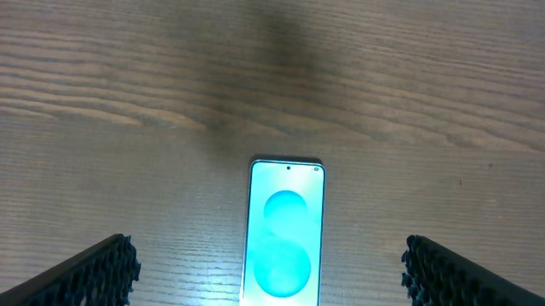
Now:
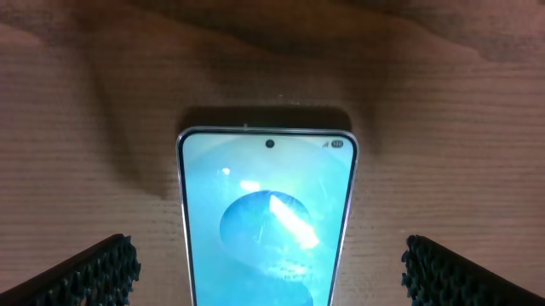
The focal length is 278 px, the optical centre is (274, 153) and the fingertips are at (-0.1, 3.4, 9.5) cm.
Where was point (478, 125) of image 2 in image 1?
[380, 167]
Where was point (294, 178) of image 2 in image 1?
[298, 184]
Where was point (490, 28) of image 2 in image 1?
[373, 128]
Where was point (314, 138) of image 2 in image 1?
[307, 166]
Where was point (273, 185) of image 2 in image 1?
[289, 187]
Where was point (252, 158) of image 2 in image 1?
[281, 174]
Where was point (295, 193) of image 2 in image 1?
[299, 192]
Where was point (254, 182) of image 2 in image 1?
[281, 185]
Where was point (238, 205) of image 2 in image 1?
[274, 197]
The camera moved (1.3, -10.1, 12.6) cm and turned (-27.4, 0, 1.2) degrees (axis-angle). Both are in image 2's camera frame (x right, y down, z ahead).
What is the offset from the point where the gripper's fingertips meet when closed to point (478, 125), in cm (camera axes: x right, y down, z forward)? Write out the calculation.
Same point in image 1: (380, 167)
Lens distortion: small
Without the rotation = (380, 167) rotated by (27.4, 0, -1.2) degrees = (389, 24)
Disparity in y = 24 - 125 = -101 px
Pixels from centre = 24 - 153 = -129 px
Depth = (focal length * move down - pixels from centre * move ahead) / disparity = (278 * (-10.1) - (-129) * 12.6) / (-101) = (-2807.8 - (-1625.4)) / (-101) = -1182.4 / (-101) = 11.7 cm
Right of the camera = (x - centre x) * depth / focal length = (478 - 274) * 11.7 / 278 = 8.6 cm
Down from the camera = (y - centre y) * depth / focal length = (125 - 153) * 11.7 / 278 = -1.2 cm
Offset = (right, down, depth) - fingertips = (8.6, -1.2, 11.7) - (-0.1, 3.4, 9.5) = (8.7, -4.6, 2.2) cm
Between the fingers? no
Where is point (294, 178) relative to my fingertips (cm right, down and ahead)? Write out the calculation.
Same point in image 1: (298, 184)
Lens distortion: small
Without the rotation = (298, 184) rotated by (27.4, 0, -1.2) degrees = (299, 46)
Disparity in y = 46 - 178 = -132 px
Pixels from centre = 46 - 153 = -107 px
Depth = (focal length * move down - pixels from centre * move ahead) / disparity = (278 * (-10.1) - (-107) * 12.6) / (-132) = (-2807.8 - (-1348.2)) / (-132) = -1459.6 / (-132) = 11.1 cm
Right of the camera = (x - centre x) * depth / focal length = (294 - 274) * 11.1 / 278 = 0.8 cm
Down from the camera = (y - centre y) * depth / focal length = (178 - 153) * 11.1 / 278 = 1.0 cm
Offset = (right, down, depth) - fingertips = (0.8, 1.0, 11.1) - (-0.1, 3.4, 9.5) = (0.9, -2.4, 1.6) cm
Between the fingers? no
